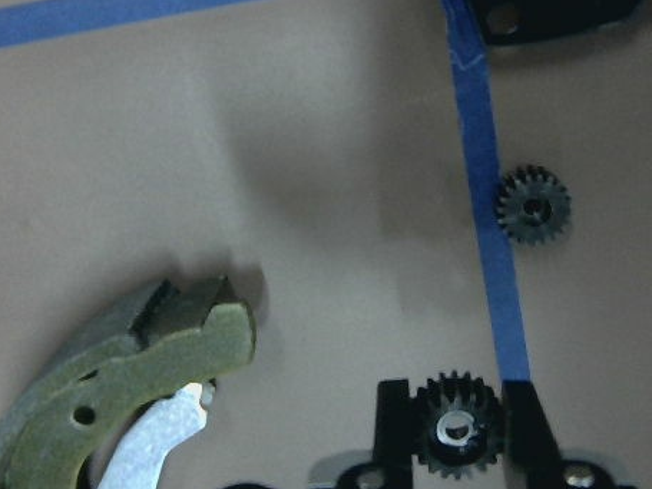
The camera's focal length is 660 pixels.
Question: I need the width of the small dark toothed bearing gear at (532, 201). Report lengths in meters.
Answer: around 0.020 meters

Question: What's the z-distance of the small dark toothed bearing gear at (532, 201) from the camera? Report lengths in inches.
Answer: around 7.5 inches

